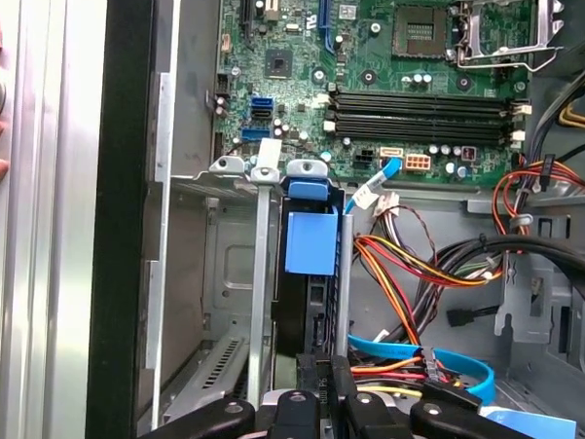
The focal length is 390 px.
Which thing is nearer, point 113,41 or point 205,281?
point 113,41

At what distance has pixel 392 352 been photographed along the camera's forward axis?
0.664 ft

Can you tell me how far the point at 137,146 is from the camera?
5.91 inches

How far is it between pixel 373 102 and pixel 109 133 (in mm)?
203

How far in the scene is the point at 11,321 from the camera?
0.330 m

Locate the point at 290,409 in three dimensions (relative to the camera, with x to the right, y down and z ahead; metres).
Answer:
(0.000, 0.051, 0.101)

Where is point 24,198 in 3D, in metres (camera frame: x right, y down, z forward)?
(-0.229, -0.018, 0.330)

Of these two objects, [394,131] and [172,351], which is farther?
[394,131]

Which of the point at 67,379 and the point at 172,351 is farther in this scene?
the point at 67,379

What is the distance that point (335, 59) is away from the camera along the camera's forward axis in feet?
0.987

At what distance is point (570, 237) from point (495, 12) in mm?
183

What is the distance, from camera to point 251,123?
0.992ft

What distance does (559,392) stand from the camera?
0.241 m

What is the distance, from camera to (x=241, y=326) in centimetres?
31.6

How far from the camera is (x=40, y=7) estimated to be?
0.329 m

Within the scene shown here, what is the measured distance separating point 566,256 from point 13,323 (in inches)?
16.49

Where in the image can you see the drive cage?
(251, 278)

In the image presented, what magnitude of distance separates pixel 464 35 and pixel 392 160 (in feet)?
0.414
